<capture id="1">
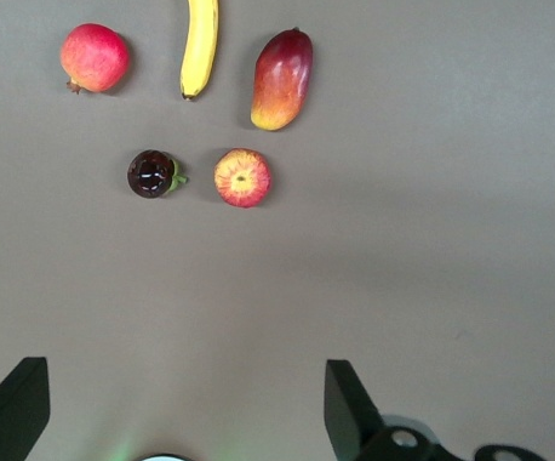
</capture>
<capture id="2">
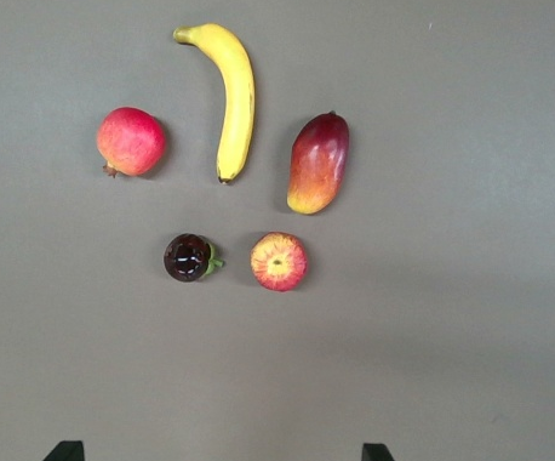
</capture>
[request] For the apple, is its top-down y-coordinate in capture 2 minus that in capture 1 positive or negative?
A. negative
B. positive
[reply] B. positive
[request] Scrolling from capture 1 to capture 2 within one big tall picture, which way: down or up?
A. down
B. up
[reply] B. up
